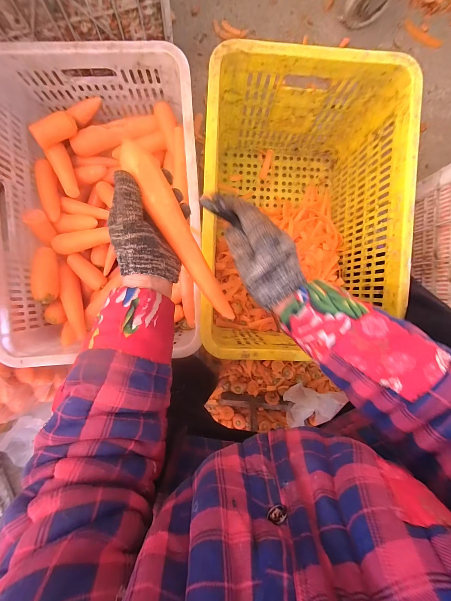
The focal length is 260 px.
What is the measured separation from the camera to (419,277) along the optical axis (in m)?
0.632

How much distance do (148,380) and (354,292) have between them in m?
0.518

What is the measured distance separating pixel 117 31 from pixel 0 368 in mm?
693

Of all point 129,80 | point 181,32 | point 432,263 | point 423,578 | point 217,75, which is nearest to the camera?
point 423,578

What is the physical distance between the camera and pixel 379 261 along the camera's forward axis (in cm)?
51.3

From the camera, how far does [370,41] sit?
0.725m

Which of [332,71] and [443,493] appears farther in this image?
[332,71]

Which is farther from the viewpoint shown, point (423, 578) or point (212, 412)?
point (212, 412)

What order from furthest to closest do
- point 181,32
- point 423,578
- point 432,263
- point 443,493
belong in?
point 181,32 > point 432,263 > point 443,493 > point 423,578

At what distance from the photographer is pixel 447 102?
27.12 inches

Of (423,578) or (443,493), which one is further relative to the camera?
(443,493)

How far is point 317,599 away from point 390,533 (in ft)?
0.176

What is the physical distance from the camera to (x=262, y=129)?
2.058ft

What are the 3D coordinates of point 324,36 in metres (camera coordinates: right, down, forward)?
(0.275, -0.733, 0.714)

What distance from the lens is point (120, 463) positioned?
8.95 inches

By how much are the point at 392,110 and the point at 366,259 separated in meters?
0.277

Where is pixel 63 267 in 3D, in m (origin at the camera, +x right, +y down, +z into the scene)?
(-0.349, -0.070, 0.554)

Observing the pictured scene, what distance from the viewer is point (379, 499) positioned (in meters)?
0.165

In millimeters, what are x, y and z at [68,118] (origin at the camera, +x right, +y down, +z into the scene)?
(-312, -361, 513)

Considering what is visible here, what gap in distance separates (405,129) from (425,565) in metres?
0.579

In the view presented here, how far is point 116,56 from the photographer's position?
0.436m

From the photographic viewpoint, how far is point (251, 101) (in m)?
0.535

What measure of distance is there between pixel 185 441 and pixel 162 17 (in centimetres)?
77.9
